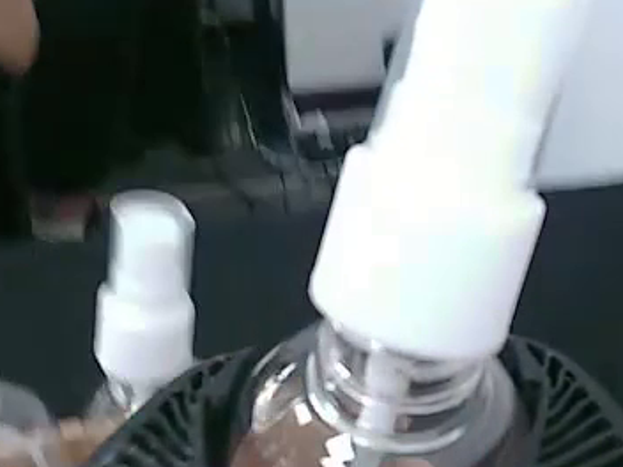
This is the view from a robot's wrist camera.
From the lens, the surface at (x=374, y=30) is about 168.5 centimeters away.
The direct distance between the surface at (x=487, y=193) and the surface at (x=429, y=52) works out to 1.8 centimeters.
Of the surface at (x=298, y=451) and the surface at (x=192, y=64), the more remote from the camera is the surface at (x=192, y=64).
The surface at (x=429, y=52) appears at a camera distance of 9.1 centimeters.
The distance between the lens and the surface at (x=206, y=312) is 37.6 centimeters.
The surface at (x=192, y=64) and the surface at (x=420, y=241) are 160.3 centimeters apart.
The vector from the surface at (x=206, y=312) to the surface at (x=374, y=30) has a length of 140.0 centimeters.
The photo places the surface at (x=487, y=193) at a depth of 9.5 centimeters.
